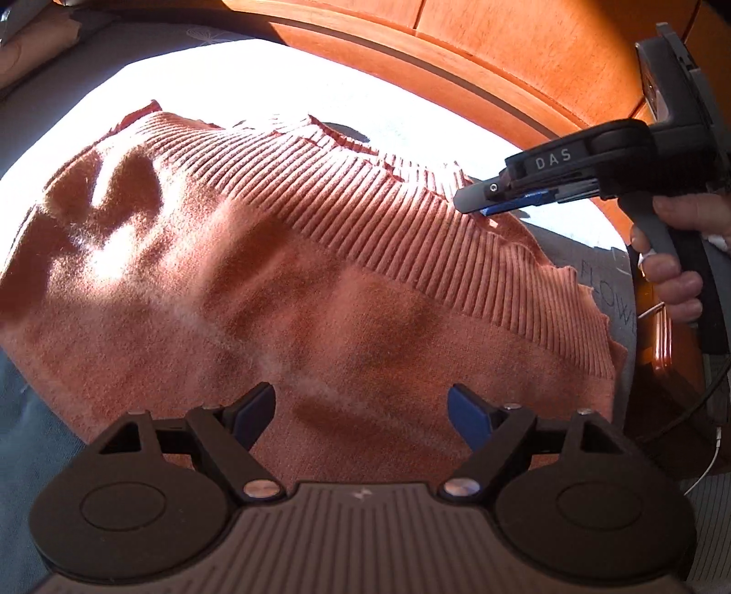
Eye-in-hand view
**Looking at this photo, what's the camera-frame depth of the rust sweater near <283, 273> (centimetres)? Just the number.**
19.1

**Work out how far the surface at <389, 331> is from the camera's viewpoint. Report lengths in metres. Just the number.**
0.188

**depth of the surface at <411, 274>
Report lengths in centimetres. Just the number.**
20.5

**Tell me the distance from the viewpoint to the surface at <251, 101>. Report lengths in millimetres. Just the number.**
283

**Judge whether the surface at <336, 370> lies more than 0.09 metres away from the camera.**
yes

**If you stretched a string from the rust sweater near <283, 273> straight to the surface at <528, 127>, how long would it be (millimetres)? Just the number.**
316

